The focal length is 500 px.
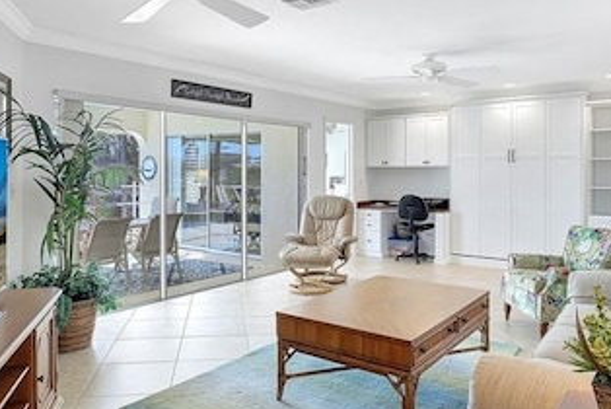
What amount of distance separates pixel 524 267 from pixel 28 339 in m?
3.75

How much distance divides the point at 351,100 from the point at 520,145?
94.2 inches

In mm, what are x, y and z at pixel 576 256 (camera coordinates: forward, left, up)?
(4264, -2206, -408)

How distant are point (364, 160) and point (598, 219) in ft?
10.7

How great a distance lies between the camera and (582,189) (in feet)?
20.6

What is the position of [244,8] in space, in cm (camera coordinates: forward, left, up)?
(264, 33, 105)

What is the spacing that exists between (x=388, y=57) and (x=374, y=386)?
3.04 m

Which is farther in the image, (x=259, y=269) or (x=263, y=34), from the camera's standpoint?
(x=259, y=269)

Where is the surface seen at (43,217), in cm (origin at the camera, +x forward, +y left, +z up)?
(396, 211, -9)

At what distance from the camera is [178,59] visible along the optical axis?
478 cm

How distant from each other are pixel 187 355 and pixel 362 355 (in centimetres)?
155

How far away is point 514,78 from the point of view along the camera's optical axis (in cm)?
588

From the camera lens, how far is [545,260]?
14.4ft

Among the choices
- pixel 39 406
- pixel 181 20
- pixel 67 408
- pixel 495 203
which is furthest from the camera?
pixel 495 203

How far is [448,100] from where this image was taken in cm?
726

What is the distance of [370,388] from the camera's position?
312 cm

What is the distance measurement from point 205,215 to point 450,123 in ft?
12.4

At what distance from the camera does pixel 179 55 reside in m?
4.67

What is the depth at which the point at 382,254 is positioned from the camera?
786 cm

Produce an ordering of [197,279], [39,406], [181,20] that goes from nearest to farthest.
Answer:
1. [39,406]
2. [181,20]
3. [197,279]

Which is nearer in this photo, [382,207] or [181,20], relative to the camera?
[181,20]

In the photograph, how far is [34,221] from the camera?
3874mm

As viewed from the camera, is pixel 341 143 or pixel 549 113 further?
pixel 341 143
